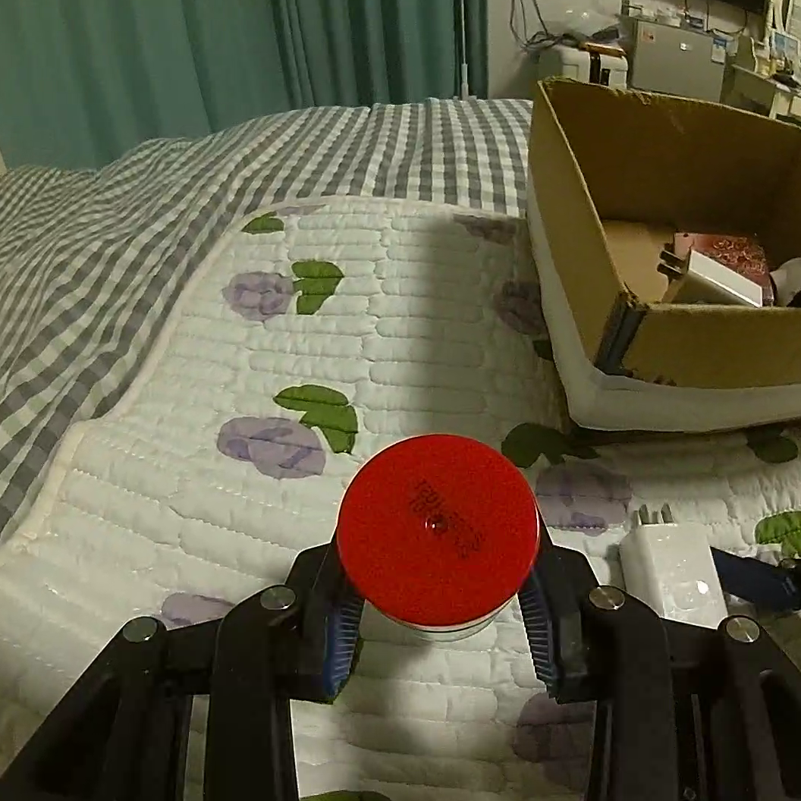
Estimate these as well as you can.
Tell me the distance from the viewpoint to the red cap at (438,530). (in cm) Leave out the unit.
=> 8.3
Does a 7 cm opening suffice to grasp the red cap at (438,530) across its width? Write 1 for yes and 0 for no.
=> 1
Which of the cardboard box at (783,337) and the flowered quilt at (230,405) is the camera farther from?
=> flowered quilt
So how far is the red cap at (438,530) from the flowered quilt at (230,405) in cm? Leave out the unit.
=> 15.7
